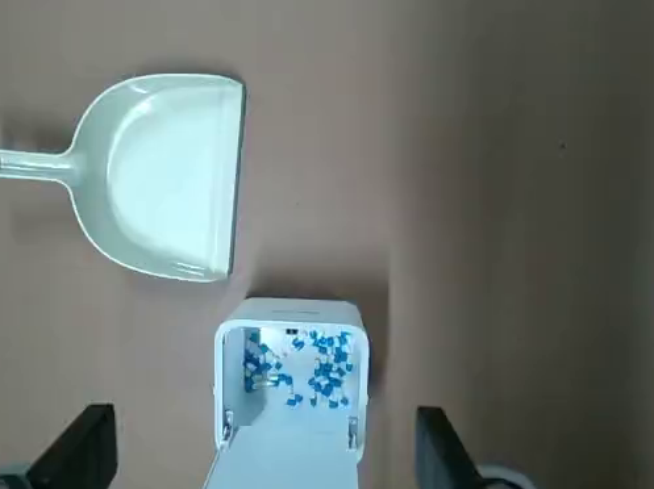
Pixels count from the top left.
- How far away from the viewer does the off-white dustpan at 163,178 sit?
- 0.587m.
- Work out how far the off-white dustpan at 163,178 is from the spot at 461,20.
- 0.375m.
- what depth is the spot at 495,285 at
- 0.600m.
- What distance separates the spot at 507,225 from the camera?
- 0.591m.
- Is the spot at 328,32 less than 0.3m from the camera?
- No.
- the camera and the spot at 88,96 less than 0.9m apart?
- Yes.
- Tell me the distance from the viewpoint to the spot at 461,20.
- 0.562m.
